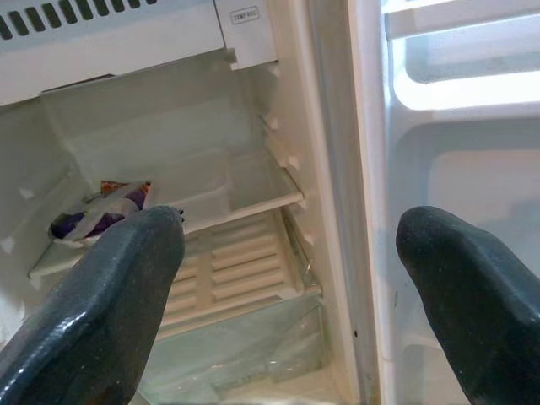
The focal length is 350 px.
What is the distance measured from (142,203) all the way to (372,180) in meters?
0.385

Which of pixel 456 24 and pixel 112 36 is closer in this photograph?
pixel 456 24

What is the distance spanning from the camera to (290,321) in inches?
23.07

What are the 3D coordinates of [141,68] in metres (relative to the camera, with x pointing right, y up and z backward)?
(-0.138, 0.141, -0.362)

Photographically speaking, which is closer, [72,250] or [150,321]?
[150,321]

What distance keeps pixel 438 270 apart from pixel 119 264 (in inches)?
2.80

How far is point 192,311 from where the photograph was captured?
54.4 cm

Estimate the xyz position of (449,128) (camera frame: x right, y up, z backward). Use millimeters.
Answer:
(102, 42, -197)

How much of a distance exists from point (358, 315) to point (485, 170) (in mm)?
281

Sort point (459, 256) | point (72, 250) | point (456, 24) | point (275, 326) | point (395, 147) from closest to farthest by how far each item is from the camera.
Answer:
point (459, 256) → point (456, 24) → point (395, 147) → point (72, 250) → point (275, 326)

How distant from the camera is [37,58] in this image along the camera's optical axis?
342mm

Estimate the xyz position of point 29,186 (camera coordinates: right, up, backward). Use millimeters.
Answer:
(-353, 23, -497)

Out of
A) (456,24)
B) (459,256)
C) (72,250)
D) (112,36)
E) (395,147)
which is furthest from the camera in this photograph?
(72,250)

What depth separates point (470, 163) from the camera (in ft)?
0.719

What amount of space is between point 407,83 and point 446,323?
0.144 metres

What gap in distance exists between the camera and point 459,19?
16.6 cm

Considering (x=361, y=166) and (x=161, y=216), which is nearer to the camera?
(x=161, y=216)

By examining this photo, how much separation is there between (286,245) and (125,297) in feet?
1.867

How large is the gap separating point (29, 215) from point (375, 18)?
0.512 metres

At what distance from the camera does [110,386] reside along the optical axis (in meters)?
0.063

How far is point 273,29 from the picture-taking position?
0.341m

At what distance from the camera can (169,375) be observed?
594mm

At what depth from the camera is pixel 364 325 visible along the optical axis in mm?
457
